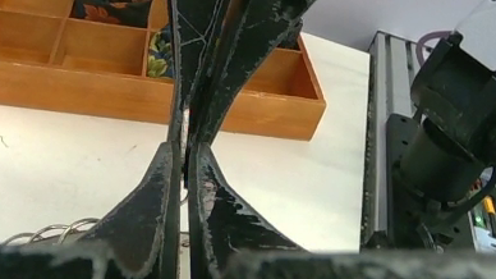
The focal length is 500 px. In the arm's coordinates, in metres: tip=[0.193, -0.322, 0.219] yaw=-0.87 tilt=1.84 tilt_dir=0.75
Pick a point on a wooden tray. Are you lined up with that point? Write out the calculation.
Wooden tray: pixel (99, 54)
Spot straight below the gripper: (185, 153)
Offset right in the image ~ -0.067 m
Offset up in the image ~ 0.334 m
Image right, in the arm's axes = (cos(yaw), sin(yaw)) = (cos(-0.87), sin(-0.87)) = (0.645, -0.764)
Image up, in the arm's axes = (-sin(yaw), cos(yaw)) = (0.764, 0.645)
Move = offset right * image right + offset up * image up = -0.067 * (0.645, -0.764) + 0.334 * (0.764, 0.645) = (0.212, 0.267) m
Goal = tip + move = (0.193, -0.322) + (0.212, 0.267) = (0.405, -0.055) m
Length of the move = sqrt(0.212**2 + 0.267**2) = 0.341 m
Lined up (within 0.02 m)? 0.341 >= 0.02, so no
